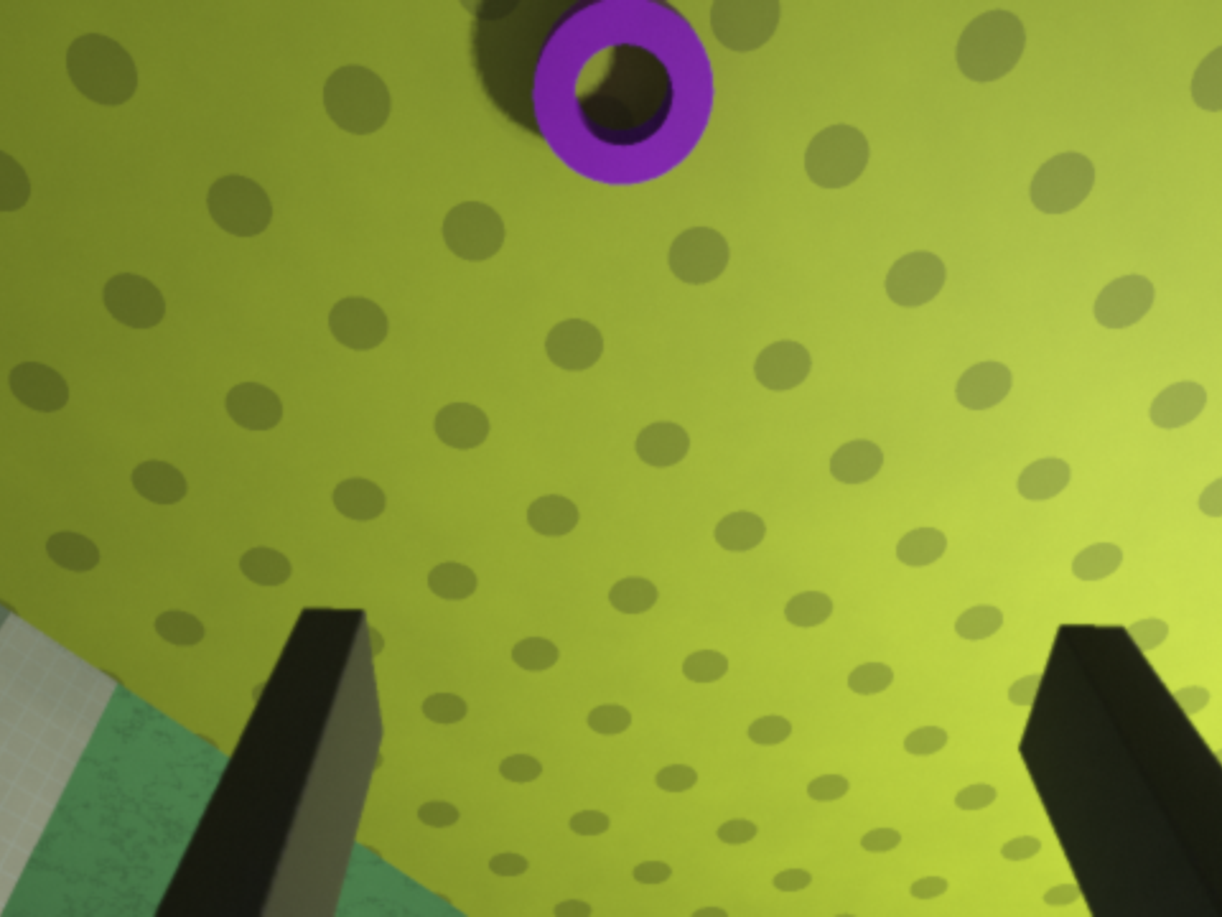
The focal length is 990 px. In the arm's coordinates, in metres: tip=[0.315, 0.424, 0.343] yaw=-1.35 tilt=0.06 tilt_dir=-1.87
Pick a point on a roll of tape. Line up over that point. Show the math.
Roll of tape: pixel (655, 133)
Going straight down, the gripper lands at: (604, 69)
Gap right in the image ≈ 0.017 m
Gap up in the image ≈ -0.017 m
Image right, in the arm's axes = (cos(yaw), sin(yaw)) = (cos(-1.35), sin(-1.35)) = (0.219, -0.976)
Image up, in the arm's axes = (-sin(yaw), cos(yaw)) = (0.976, 0.219)
Move = gap right × image right + gap up × image up = 0.017 × (0.219, -0.976) + (-0.017) × (0.976, 0.219) = (-0.013, -0.020) m
New position = tip + move = (0.315, 0.424) + (-0.013, -0.020) = (0.302, 0.404) m
Distance to move = √((-0.013)² + (-0.020)²) = 0.024 m
Lined up already (within 0.02 m)? 0.024 ≥ 0.02, so no
